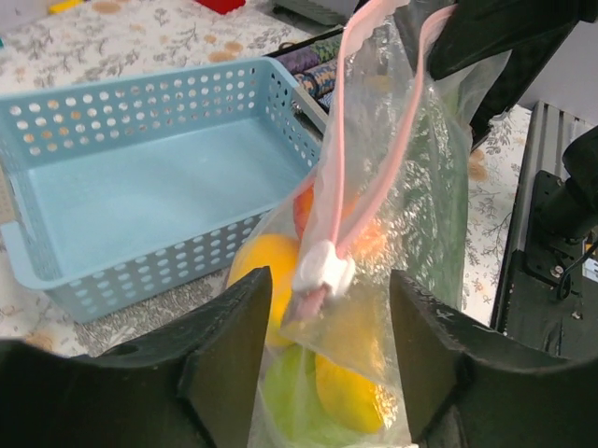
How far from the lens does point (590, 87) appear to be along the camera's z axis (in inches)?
25.72

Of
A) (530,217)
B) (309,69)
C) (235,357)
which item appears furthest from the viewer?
(309,69)

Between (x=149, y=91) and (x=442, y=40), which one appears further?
(x=149, y=91)

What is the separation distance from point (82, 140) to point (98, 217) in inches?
3.60

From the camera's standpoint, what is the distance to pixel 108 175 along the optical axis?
1.463 ft

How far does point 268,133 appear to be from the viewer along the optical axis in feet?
1.727

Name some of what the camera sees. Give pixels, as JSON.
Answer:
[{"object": "white slider", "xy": [324, 269]}, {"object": "yellow lemon", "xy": [270, 248]}]

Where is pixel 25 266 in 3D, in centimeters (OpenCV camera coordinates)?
(-18.2, 2.9, 28.3)

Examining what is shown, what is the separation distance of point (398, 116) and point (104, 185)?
353 millimetres

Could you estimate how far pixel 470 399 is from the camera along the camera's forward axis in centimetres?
5.9

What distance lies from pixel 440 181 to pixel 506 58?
9.8cm

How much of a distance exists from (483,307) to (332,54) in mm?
414

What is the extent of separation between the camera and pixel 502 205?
0.516 m

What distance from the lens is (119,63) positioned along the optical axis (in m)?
0.568

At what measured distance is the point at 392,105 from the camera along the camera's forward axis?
0.187 m

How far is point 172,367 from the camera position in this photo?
0.206 ft

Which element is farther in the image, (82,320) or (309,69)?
(309,69)

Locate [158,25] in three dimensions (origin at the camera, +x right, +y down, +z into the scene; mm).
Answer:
(-215, -306, 639)
